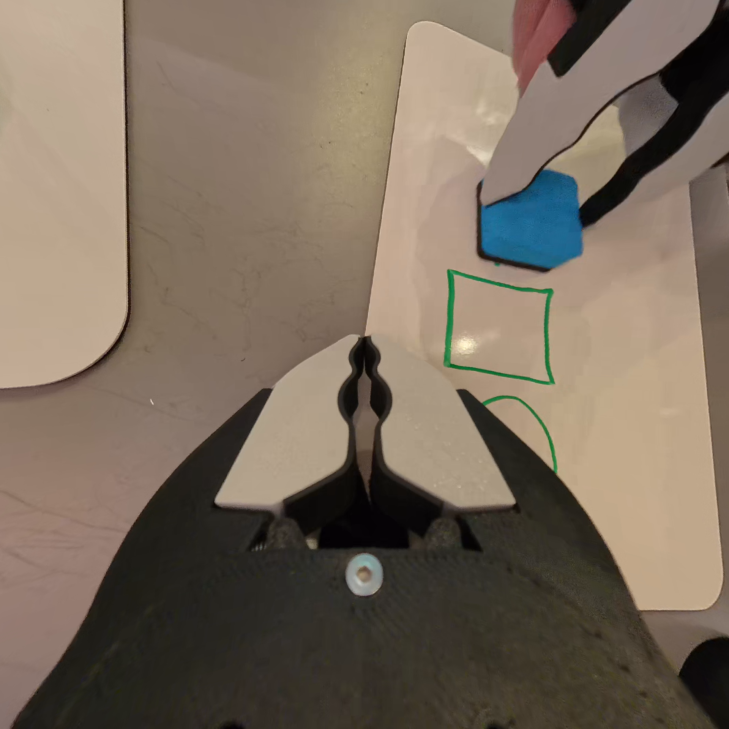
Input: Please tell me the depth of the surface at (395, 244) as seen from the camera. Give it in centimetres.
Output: Around 15.9 cm
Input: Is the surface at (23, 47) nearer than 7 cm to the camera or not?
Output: No
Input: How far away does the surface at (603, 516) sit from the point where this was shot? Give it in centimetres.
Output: Around 16.3 cm
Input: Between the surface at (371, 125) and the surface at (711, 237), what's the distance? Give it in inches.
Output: Around 10.3 in
